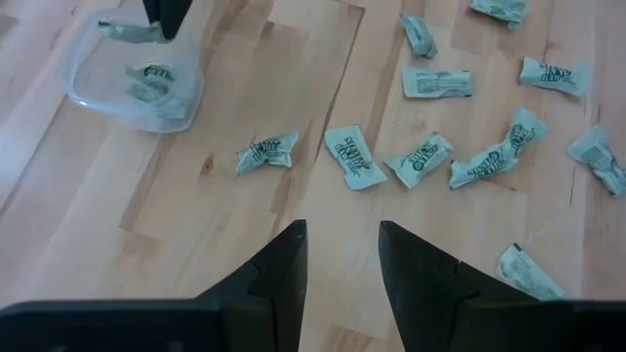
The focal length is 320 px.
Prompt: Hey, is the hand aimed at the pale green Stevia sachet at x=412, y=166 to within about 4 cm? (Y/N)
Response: N.

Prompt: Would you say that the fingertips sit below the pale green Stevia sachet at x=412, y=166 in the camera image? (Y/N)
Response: Y.

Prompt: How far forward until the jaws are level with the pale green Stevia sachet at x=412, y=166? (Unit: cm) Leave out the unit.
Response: 14.3

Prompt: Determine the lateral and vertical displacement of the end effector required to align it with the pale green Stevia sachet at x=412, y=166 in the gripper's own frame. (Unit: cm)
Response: right by 6.6 / down by 2.1

